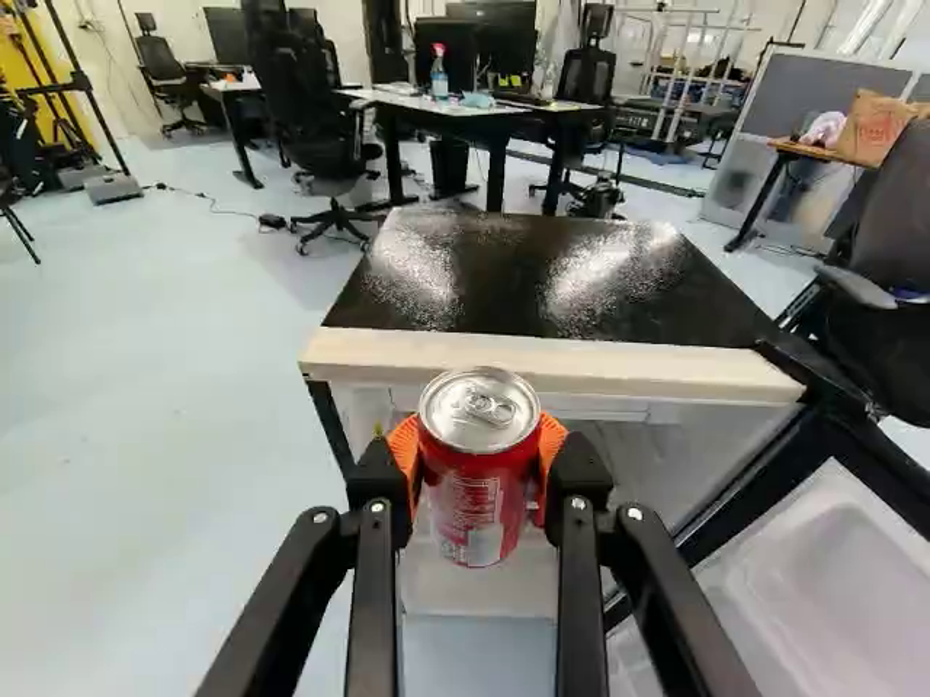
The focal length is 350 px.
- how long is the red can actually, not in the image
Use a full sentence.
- The longest measurement of the red can is around 11.3 cm.
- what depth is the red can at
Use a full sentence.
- The camera is separated from the red can by 16.3 cm.
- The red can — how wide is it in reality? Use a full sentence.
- To fit around the red can, the fingers should spread 4.9 cm.
